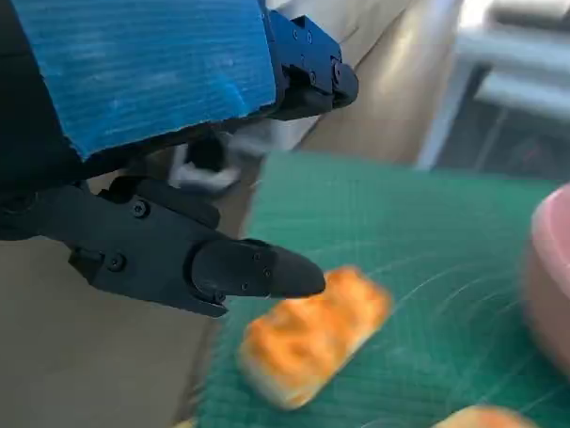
Is the loaf @ (309, 337) more remote from the camera than pixel (375, 202)? Yes or no?
Answer:
No
Judge whether pixel (213, 301) lies more than 4.3 centimeters away from the camera. Yes or no?
Answer:
Yes
When you look at this picture and think about how far things are from the camera, which would you say is nearer, pixel (451, 266) or pixel (530, 313)?
Answer:
Looks like pixel (530, 313).
Work out how far pixel (452, 355) is from the camera's viewpoint. [centimeters]
Answer:
The depth is 27.7 centimeters.
Tell me the distance from the camera to pixel (554, 375). [centimeters]
Answer:
Around 27.1 centimeters.
Looking at this photo, what's the depth of pixel (284, 323) (centimeters)?
Answer:
Roughly 22.7 centimeters from the viewpoint.
Please estimate how far pixel (375, 202) lies from the loaf @ (309, 337). [centimeters]
Answer:
22.2 centimeters or so.
